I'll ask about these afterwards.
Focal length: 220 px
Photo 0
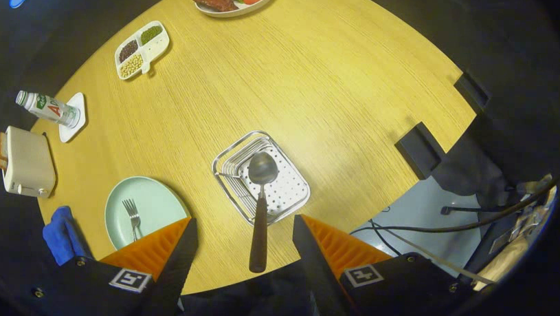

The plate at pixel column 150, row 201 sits 33.0 cm from the camera.
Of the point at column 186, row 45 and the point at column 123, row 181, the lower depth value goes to the point at column 123, row 181.
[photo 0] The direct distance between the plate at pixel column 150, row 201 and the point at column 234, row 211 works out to 15.0 cm.
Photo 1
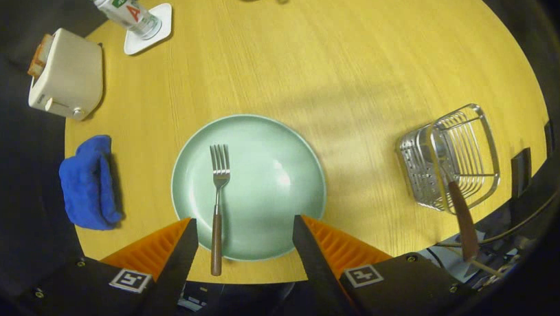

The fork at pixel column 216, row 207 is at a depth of 27.0 cm.
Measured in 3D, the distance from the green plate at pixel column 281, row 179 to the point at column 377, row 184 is 11.7 cm.
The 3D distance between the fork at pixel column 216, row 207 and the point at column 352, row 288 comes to 22.8 cm.
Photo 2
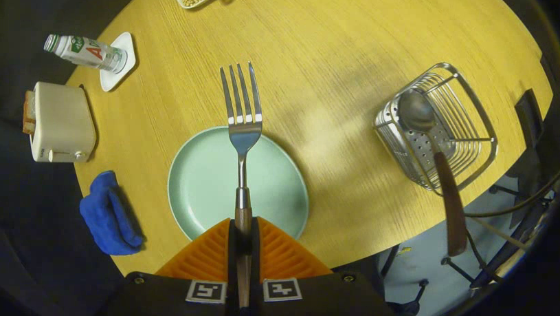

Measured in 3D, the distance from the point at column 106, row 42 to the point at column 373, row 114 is 68.7 cm.
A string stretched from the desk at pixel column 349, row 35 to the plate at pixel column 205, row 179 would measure 29.3 cm.
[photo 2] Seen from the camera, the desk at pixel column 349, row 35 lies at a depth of 23.9 cm.
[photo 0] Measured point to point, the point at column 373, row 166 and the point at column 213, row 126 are 26.0 cm apart.
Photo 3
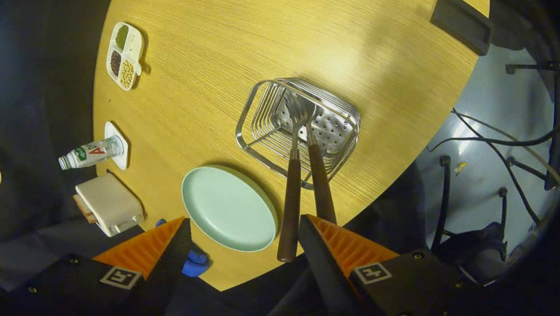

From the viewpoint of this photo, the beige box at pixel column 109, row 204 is 49.7 cm away.
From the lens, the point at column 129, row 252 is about 8.6 cm away.
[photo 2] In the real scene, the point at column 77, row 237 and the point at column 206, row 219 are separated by 51.8 cm, point to point.
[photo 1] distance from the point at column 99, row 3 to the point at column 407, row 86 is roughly 51.3 cm
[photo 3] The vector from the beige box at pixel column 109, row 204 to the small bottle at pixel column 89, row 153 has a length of 18.6 cm.
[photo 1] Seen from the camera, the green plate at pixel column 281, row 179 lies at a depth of 26.8 cm.
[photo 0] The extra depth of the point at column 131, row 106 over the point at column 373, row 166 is 8.3 cm.
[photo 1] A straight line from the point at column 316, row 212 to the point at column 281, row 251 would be 6.6 cm long.
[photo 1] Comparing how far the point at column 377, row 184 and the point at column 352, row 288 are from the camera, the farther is the point at column 377, row 184.
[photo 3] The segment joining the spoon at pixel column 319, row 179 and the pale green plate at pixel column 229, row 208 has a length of 25.6 cm.
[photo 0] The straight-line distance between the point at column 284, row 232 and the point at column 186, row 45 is 46.6 cm.
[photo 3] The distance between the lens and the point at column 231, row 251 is 44.6 cm.
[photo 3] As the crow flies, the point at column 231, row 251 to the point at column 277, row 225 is 18.1 cm.
